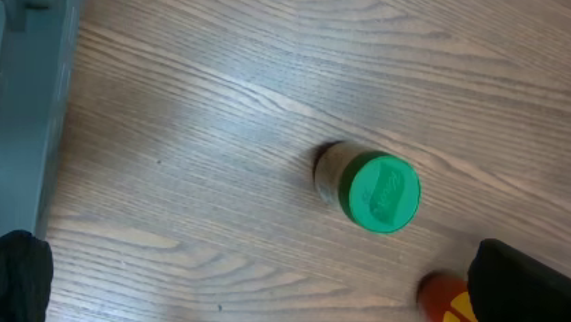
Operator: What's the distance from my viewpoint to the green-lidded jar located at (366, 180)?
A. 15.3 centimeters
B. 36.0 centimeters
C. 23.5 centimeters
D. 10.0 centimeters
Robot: B
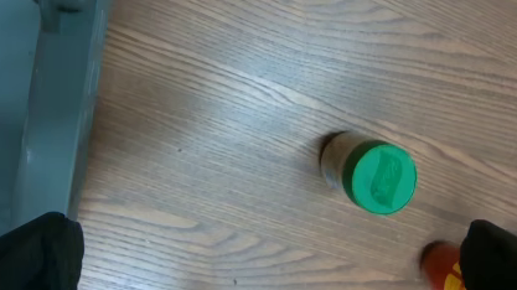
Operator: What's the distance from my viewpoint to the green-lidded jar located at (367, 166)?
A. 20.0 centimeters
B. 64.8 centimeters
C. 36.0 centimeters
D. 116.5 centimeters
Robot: C
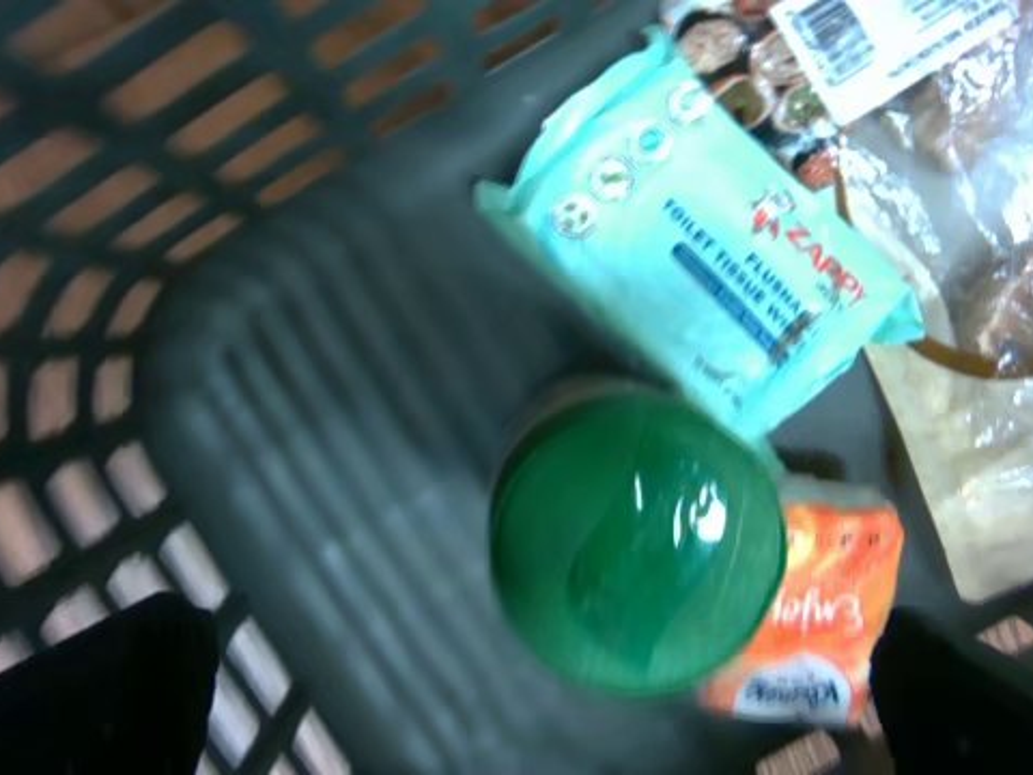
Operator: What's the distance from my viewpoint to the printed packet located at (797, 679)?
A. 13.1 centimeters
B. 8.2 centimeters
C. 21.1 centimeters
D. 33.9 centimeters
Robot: C
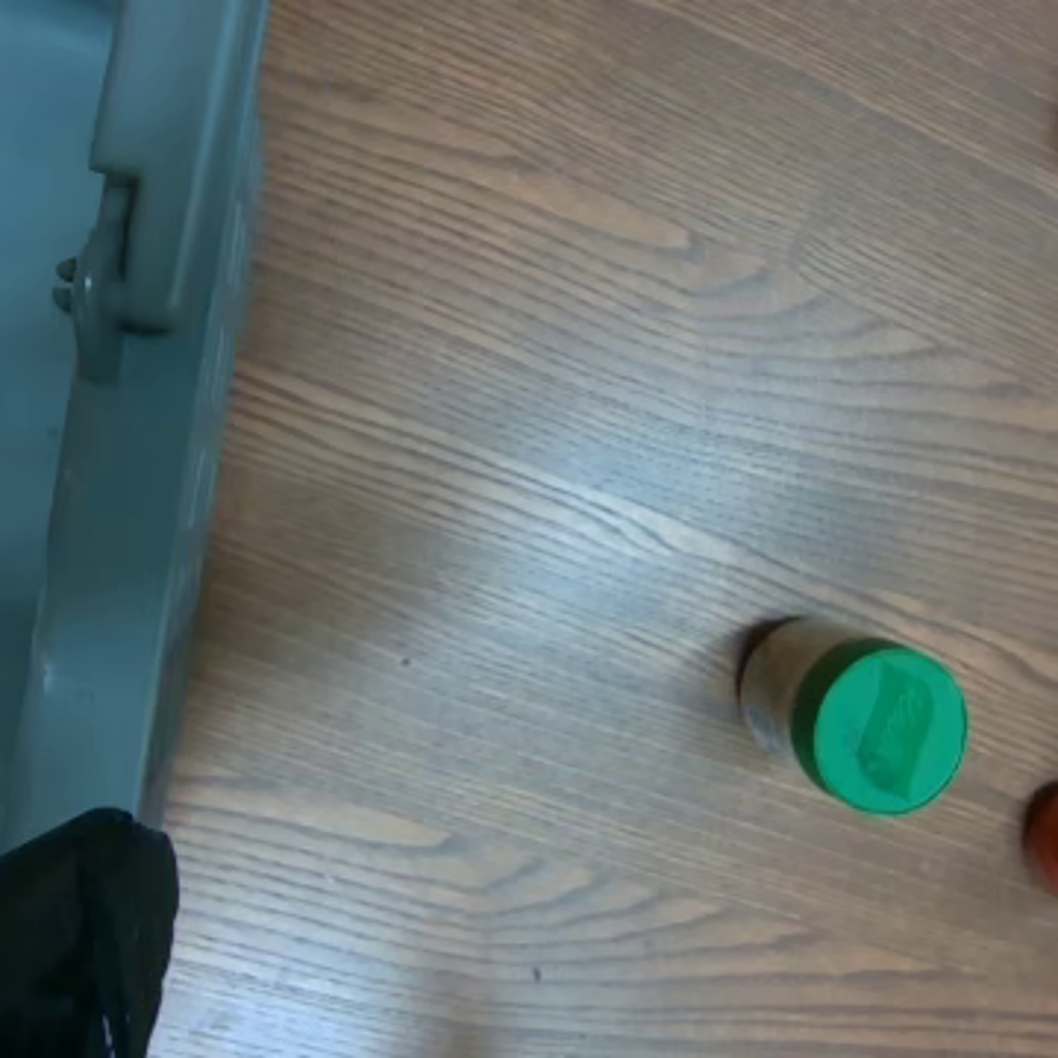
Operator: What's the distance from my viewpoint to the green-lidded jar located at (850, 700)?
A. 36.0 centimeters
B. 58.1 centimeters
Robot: A
